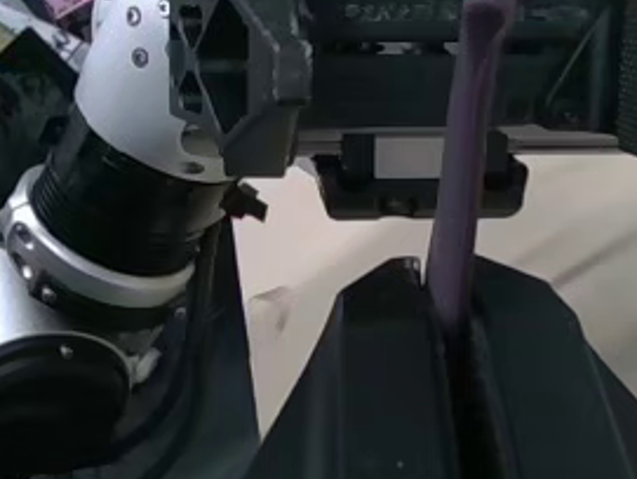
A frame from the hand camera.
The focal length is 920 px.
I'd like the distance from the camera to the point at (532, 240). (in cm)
35.8 centimeters
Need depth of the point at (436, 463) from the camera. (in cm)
6.5 centimeters
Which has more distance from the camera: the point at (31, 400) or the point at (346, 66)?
the point at (31, 400)
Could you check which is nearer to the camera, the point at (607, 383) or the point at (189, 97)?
the point at (607, 383)
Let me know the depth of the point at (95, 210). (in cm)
29.0 centimeters
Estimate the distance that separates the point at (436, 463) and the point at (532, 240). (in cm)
30.3 centimeters
